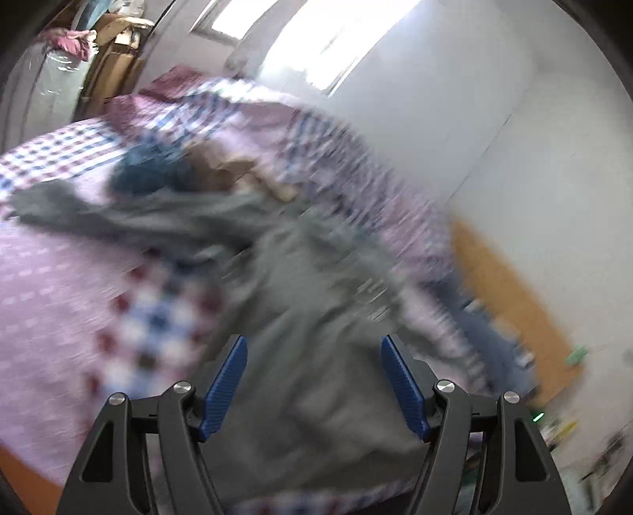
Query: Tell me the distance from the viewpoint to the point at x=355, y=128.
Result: About 1.245 m.
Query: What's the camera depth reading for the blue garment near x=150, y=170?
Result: 0.283 m, roughly.
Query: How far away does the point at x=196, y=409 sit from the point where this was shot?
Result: I'd estimate 0.064 m.
